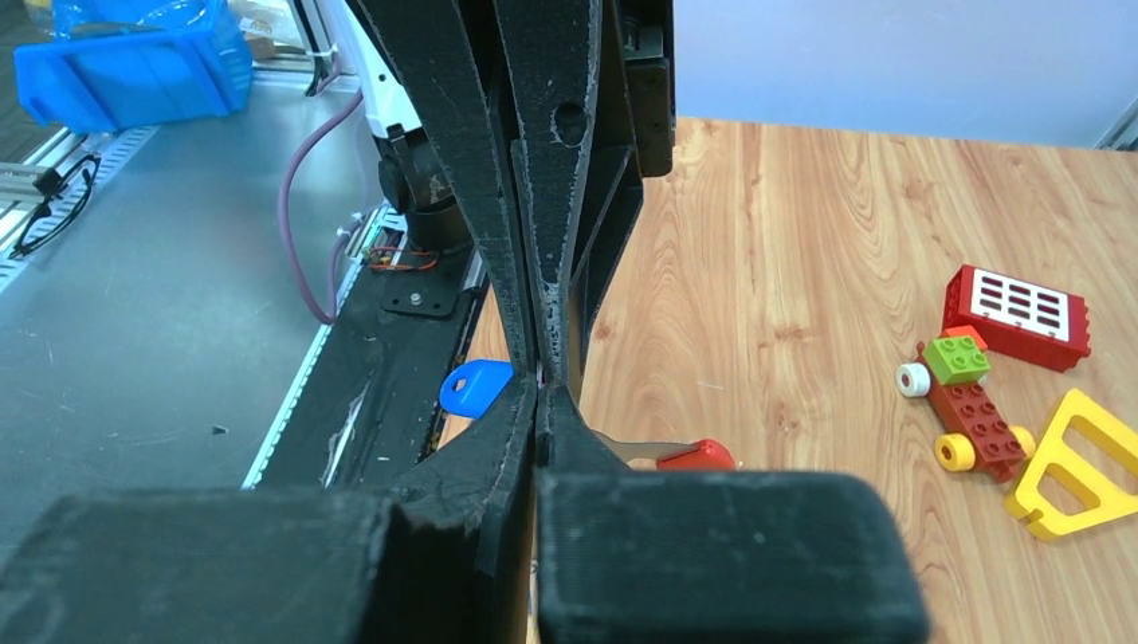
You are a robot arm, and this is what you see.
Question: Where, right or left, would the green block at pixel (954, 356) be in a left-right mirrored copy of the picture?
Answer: Left

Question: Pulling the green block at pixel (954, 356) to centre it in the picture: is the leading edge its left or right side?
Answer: Left

